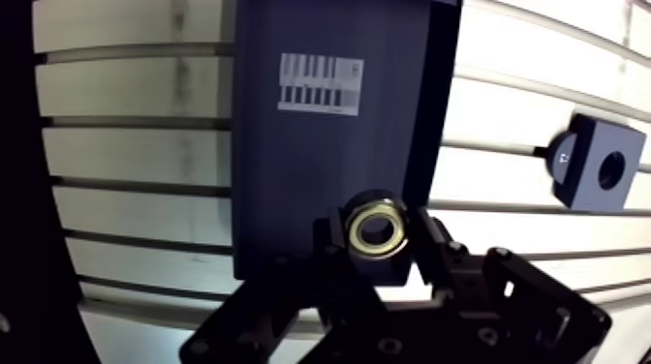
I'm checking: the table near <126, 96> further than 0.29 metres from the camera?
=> No.
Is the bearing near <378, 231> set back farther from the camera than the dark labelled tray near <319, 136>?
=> No.
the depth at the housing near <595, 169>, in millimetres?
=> About 233 millimetres.
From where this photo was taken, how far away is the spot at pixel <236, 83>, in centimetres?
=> About 19.9 centimetres.
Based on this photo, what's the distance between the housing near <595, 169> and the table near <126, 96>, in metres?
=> About 0.357 metres.
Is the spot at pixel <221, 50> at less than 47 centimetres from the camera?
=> Yes.
